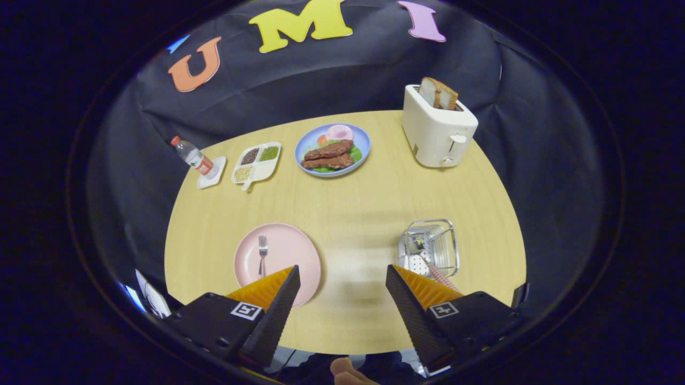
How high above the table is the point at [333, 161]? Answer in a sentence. Measured up from the table, the point at [333, 161] is at 1.3 inches.
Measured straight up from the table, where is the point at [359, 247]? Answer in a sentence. Relative to the table, the height of the point at [359, 247] is 0.0 inches.
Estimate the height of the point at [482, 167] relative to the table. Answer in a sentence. Measured up from the table, the point at [482, 167] is at 0.0 inches.
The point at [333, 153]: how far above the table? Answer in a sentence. Measured up from the table, the point at [333, 153] is at 1.6 inches.
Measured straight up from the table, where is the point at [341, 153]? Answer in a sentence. Relative to the table, the height of the point at [341, 153] is 1.4 inches.
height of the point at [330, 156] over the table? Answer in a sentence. The point at [330, 156] is 1.4 inches above the table.
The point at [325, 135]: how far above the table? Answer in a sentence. Relative to the table, the height of the point at [325, 135] is 0.7 inches.
